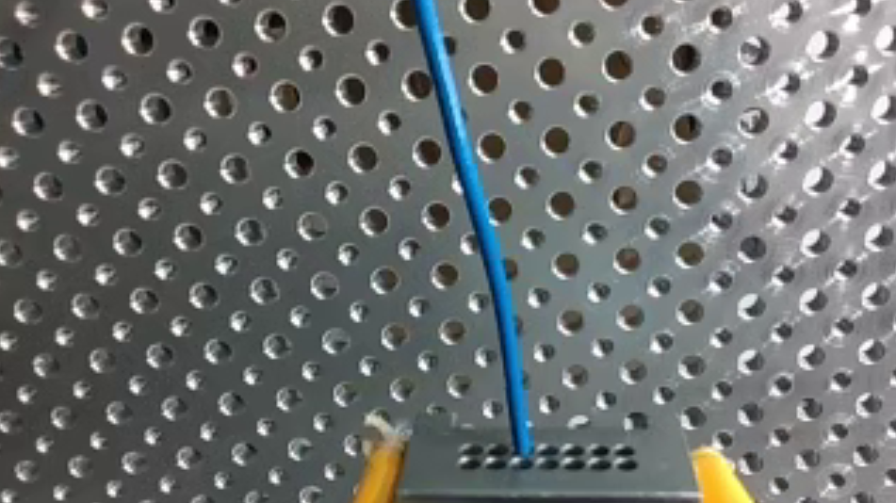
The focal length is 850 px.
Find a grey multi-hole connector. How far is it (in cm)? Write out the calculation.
Position in the image: (586, 501)
Endpoints: (399, 491), (699, 501)
Apparent size = sqrt((699 - 399)^2 + (501 - 491)^2) = 300 px
Physical size ≈ 4.4 cm
Distance from the camera = focal length * physical size / apparent size = 850 * 4.4 / 300 = 12.5 cm
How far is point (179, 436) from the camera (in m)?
0.303
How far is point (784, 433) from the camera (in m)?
0.304
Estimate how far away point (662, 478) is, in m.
0.126
